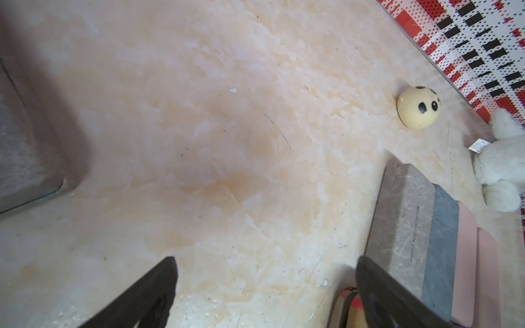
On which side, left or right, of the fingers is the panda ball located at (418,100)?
right
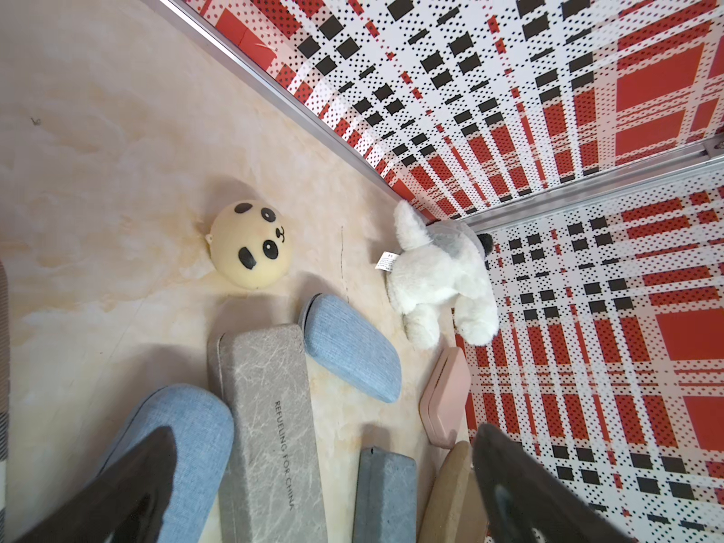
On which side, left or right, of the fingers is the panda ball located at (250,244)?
left
